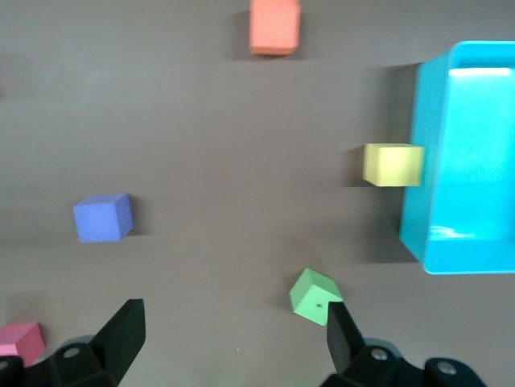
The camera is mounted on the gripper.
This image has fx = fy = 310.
* **TCP correction for the orange cube seen at (274, 18):** Right by 3.4 cm, up by 26.3 cm
* **lens-to-orange cube seen at (274, 18) distance:** 40.9 cm
* **the sky-blue block seen at (102, 215) sideways correction:** Left by 22.4 cm
* **the sky-blue block seen at (102, 215) camera distance:** 47.0 cm
